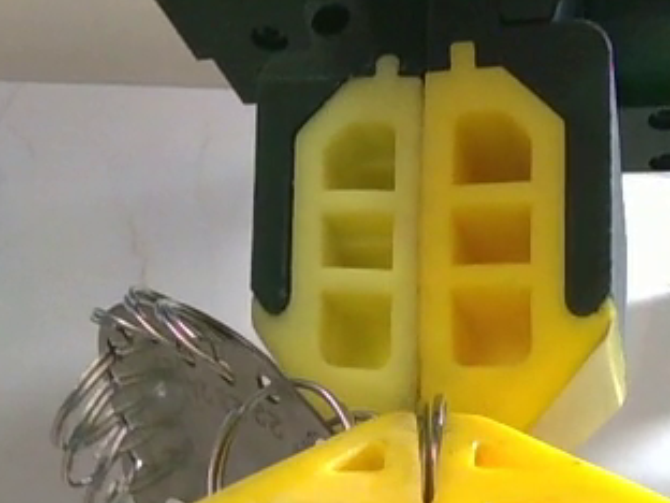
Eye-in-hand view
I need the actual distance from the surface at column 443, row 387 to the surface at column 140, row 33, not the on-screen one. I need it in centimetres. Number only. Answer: 69.1
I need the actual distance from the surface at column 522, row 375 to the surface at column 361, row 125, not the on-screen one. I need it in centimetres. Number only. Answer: 4.0
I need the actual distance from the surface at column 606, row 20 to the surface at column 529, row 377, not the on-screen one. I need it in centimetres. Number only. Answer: 6.2
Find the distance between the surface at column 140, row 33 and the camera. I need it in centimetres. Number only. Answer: 74.3
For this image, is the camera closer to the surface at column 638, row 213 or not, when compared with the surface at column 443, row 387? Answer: No.
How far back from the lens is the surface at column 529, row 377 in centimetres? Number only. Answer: 10.7
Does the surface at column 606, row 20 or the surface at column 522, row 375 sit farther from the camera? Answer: surface at column 606, row 20
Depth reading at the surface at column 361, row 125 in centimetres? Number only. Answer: 11.9
